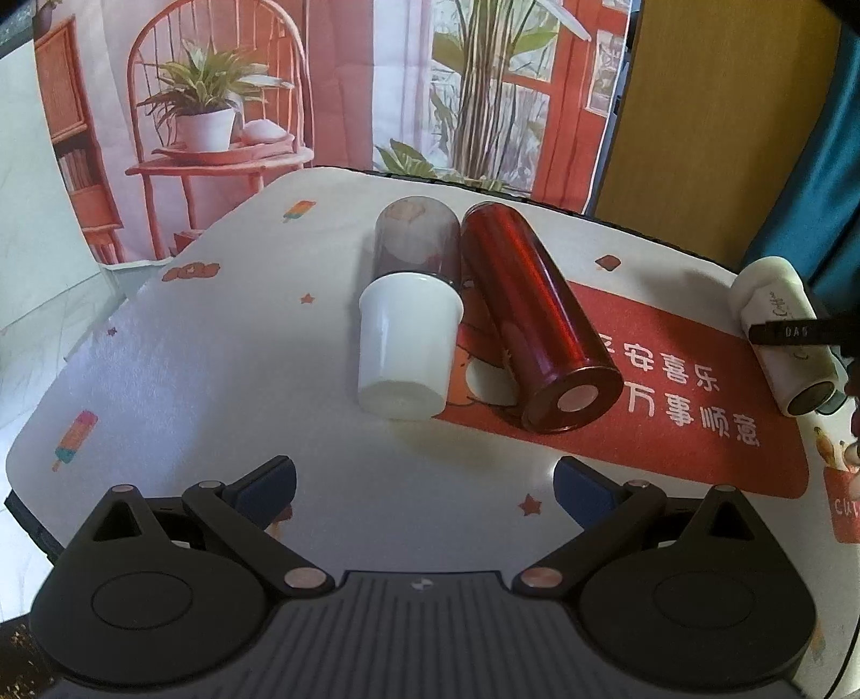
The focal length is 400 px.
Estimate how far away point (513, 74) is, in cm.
45.0
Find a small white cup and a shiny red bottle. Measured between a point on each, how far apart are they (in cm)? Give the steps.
Small white cup: pixel (410, 312), depth ≈ 20.8 cm
Shiny red bottle: pixel (559, 362), depth ≈ 19.5 cm
Difference in the image plane ≈ 8.0 cm
Depth difference = 20.8 − 19.5 = 1.3 cm
Straight-line distance = √(difference in the image plane² + depth difference²) = √(8.0² + 1.3²) = 8.1 cm
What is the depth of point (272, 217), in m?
0.37
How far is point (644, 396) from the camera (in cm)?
25.0
